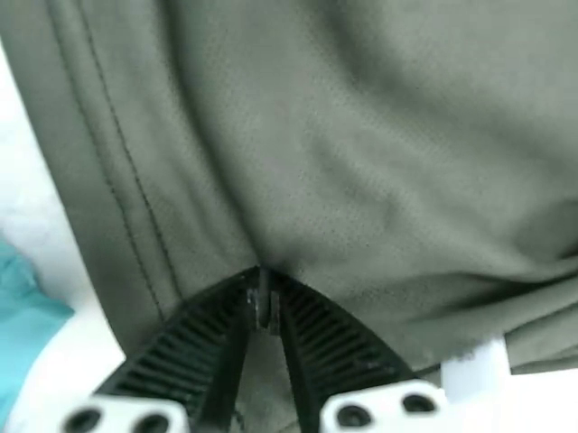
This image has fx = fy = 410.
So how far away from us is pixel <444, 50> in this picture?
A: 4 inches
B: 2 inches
A
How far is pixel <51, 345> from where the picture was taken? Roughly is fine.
5 inches
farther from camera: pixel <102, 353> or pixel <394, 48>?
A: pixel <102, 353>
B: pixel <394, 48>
A
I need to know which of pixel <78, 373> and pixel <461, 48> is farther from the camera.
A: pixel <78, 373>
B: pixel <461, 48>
A
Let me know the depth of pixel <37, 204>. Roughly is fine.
5 inches
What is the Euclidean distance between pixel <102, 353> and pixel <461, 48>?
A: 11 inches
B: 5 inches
B
